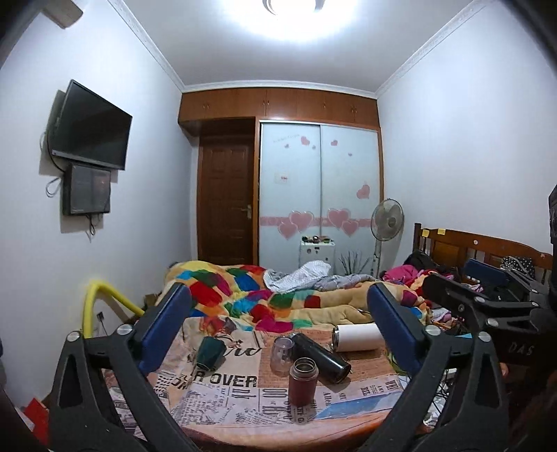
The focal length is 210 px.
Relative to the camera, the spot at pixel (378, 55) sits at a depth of 1.47 meters.
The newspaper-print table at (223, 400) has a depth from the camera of 0.36 meters.
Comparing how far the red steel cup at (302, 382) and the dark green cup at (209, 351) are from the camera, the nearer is the red steel cup.
